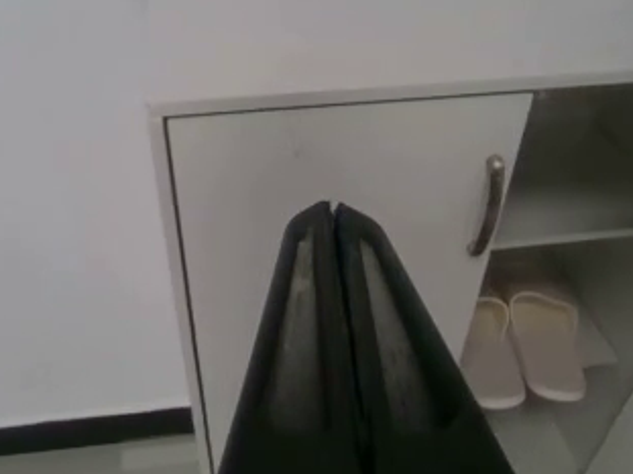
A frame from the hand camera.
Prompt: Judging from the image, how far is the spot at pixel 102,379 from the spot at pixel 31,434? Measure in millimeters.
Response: Close to 173 millimetres.

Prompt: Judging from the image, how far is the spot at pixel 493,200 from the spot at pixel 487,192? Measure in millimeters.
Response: Close to 10 millimetres.

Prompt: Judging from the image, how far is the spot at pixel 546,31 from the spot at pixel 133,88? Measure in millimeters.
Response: Close to 432 millimetres.

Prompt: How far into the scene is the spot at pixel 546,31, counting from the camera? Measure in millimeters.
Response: 521 millimetres or so.

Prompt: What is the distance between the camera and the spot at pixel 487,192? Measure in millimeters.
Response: It's roughly 517 millimetres from the lens.

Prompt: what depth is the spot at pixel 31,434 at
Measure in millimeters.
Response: About 1067 millimetres.

